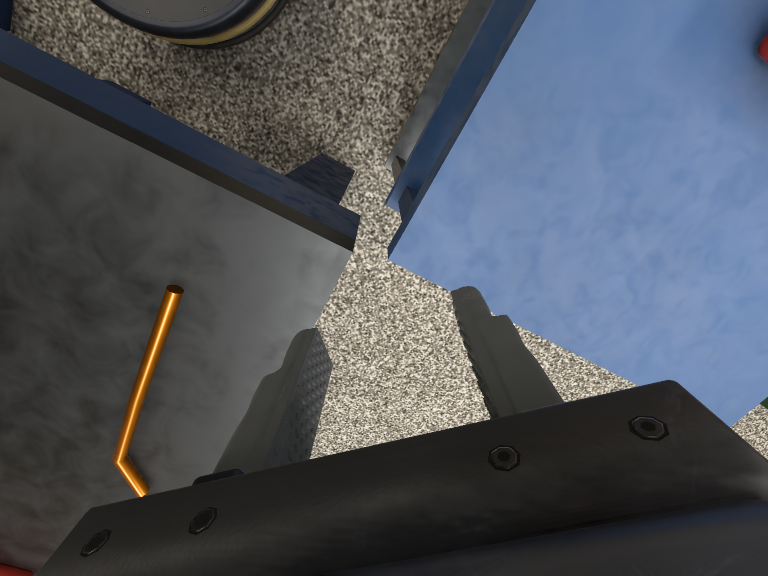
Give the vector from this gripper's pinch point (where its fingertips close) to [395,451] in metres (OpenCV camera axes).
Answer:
(0.000, 0.011, -0.091)

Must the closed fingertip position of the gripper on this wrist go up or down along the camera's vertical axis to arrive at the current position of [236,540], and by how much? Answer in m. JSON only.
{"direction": "down", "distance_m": 0.021}

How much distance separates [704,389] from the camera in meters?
0.457

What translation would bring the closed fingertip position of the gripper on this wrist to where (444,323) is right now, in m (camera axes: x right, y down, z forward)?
(0.237, 0.123, 1.321)

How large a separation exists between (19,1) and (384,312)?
1.414 m

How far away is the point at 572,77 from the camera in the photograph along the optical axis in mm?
317

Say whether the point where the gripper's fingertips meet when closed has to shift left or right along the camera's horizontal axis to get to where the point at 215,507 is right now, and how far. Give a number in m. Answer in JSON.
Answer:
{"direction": "left", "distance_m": 0.031}

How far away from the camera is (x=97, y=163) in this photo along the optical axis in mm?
402

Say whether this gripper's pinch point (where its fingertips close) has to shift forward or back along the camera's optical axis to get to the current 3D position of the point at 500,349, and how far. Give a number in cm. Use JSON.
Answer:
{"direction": "back", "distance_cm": 5.3}

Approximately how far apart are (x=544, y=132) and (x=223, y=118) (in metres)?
1.121

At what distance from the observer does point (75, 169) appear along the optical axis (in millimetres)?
404

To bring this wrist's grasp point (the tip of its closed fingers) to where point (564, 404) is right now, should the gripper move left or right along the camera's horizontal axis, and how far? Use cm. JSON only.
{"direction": "right", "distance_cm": 2.8}

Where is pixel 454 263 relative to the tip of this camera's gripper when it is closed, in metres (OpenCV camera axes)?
(0.071, -0.043, 0.232)

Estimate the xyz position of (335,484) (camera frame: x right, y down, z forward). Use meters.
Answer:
(-0.008, 0.032, 0.061)

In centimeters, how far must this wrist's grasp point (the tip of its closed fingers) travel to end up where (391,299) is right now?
127.7

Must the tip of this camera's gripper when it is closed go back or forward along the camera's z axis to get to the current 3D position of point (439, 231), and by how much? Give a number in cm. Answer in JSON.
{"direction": "forward", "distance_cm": 21.8}

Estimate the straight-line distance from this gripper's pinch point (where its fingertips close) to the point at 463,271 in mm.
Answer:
252

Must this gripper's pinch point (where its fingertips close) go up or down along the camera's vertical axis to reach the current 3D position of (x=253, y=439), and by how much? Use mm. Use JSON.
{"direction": "down", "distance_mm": 22}

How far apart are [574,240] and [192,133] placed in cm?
51.7

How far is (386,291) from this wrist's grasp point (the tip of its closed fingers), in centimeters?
126.2
